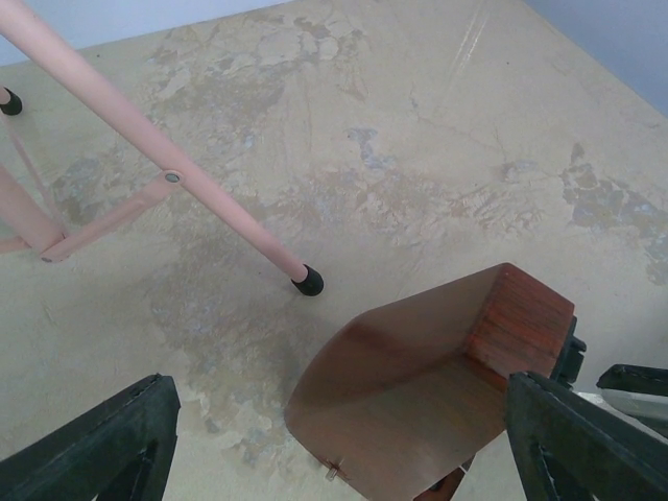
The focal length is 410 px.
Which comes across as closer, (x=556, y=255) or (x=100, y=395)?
(x=100, y=395)

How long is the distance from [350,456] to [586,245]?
311 mm

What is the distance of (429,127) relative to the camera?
433 mm

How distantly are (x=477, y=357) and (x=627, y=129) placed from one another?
1.687 feet

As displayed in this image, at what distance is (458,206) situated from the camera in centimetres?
38.7

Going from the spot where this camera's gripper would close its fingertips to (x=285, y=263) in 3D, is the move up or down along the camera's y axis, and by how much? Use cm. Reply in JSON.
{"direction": "up", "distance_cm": 2.6}

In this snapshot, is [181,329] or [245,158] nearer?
[181,329]

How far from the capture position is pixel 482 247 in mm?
368

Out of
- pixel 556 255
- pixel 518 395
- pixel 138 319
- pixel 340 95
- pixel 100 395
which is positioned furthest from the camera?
pixel 340 95

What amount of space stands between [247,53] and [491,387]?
44.8 centimetres

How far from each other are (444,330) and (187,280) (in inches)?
9.51

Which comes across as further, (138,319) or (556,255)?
(556,255)

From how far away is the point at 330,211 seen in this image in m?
0.36

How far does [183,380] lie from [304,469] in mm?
101

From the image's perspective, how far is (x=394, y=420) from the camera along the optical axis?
0.499ft

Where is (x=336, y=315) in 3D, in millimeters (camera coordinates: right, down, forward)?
(1, 50, 318)

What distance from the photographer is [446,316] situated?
0.13 meters

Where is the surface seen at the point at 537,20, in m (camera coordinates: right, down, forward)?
(0.285, -0.328, 0.571)

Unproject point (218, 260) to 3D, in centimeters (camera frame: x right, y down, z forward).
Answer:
(-9.3, 0.7, 32.6)

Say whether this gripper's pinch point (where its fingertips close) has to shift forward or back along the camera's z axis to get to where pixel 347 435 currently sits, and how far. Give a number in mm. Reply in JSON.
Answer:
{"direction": "forward", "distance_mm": 97}

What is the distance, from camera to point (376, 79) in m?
0.46

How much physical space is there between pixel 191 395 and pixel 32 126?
11.27 inches

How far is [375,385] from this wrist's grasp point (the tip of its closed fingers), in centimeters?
5.6

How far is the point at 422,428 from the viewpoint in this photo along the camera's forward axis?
14.3 cm

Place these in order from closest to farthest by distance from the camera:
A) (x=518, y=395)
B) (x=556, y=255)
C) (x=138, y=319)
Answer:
(x=518, y=395)
(x=138, y=319)
(x=556, y=255)

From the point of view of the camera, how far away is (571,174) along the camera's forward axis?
1.411 ft

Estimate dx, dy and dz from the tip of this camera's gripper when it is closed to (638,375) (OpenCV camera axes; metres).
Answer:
(0.106, 0.010, 0.048)
